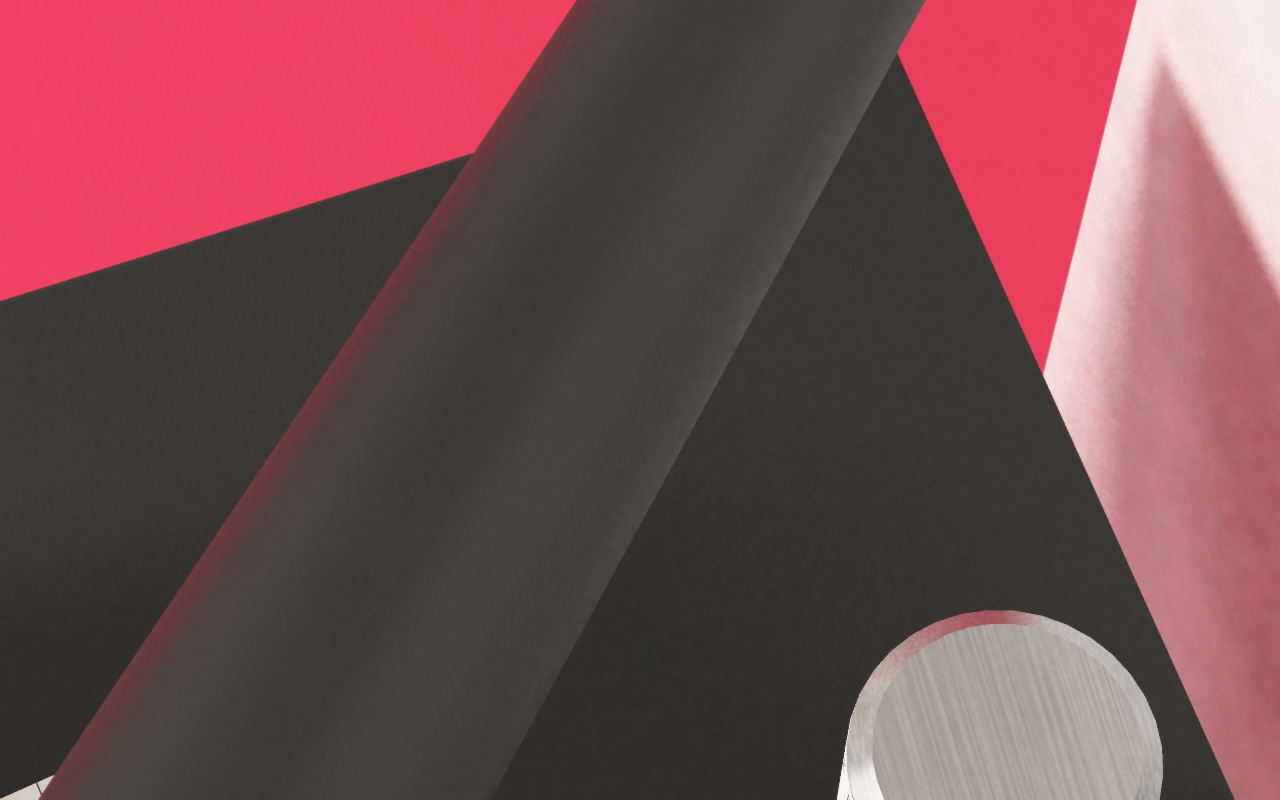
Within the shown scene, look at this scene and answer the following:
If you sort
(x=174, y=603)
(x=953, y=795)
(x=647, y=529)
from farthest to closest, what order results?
(x=647, y=529)
(x=953, y=795)
(x=174, y=603)

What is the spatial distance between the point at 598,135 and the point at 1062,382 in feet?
1.904

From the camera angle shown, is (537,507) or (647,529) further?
(647,529)

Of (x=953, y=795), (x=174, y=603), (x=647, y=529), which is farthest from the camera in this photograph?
(x=647, y=529)

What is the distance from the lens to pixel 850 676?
0.705m

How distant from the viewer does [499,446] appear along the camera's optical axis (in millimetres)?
405

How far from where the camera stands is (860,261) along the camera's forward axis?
0.746 metres

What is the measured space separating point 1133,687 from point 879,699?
0.043 meters

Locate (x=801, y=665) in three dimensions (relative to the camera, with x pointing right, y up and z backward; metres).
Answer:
(0.034, -0.056, -0.706)

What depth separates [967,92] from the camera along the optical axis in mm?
1474

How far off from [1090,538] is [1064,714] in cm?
16.2

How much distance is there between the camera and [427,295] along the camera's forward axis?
42.5 cm

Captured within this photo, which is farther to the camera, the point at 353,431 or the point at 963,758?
the point at 963,758

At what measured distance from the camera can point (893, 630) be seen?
2.326 ft

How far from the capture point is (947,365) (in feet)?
2.412

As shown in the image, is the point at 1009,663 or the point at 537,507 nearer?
the point at 537,507

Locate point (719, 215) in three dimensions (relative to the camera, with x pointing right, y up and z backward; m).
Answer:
(0.011, 0.025, -0.447)

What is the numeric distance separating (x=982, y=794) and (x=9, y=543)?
0.255 m

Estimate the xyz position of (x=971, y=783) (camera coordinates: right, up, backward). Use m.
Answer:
(0.055, -0.064, -0.555)

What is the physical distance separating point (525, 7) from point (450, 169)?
74.8 cm

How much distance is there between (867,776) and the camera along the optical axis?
1.826ft

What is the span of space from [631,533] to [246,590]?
59 millimetres

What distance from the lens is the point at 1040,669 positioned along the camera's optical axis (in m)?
0.563
